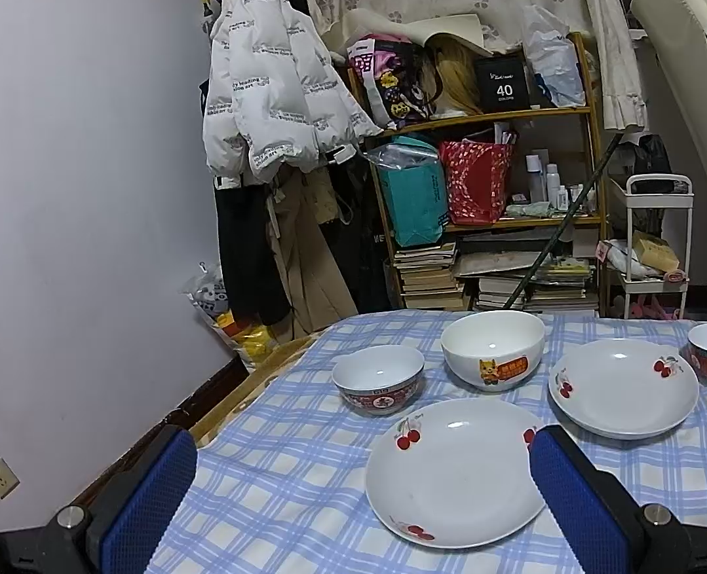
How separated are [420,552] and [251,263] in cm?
103.0

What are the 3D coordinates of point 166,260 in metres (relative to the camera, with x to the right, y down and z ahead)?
(-0.609, -0.092, 1.224)

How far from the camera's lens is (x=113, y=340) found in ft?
3.45

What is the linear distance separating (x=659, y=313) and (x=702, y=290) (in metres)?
0.30

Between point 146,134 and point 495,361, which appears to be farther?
point 146,134

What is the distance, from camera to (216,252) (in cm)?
139.4

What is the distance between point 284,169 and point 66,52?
2.782ft

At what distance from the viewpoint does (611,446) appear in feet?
1.08

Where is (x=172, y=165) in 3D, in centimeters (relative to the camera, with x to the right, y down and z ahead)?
(-61.4, -41.9, 124.1)

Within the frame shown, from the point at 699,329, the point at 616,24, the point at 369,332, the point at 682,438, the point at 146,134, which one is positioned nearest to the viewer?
the point at 682,438

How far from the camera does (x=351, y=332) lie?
0.73 meters

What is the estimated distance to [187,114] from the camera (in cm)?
127.5

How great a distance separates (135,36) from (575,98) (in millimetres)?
1413

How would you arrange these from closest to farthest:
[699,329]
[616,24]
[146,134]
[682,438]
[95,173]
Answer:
[682,438] < [699,329] < [616,24] < [95,173] < [146,134]

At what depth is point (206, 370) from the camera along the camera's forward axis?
135.7 centimetres

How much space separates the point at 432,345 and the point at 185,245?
99.8 centimetres

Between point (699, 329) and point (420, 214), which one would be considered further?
point (420, 214)

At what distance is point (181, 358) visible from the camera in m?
1.26

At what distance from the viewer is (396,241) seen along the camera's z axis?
1.25 meters

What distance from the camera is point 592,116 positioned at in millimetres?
894

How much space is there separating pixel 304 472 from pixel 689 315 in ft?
4.75

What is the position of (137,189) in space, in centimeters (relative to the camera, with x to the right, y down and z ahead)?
(-68.6, -31.9, 113.3)

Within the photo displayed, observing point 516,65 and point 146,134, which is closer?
point 516,65
